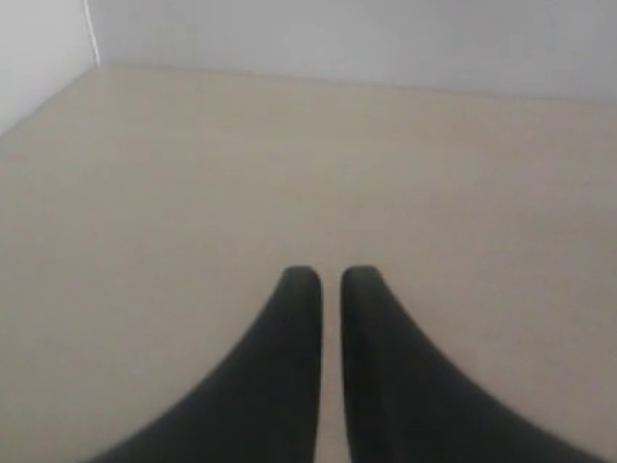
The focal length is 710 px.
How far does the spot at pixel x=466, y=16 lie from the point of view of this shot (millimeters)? approx. 598 millimeters
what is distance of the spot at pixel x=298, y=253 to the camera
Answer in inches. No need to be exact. approx. 19 inches
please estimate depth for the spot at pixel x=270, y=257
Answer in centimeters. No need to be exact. approx. 48 centimeters
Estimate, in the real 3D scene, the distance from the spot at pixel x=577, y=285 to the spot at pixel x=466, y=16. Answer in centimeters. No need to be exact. approx. 27 centimeters
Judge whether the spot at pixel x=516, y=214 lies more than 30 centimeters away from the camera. yes
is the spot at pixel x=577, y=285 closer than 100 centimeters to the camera yes
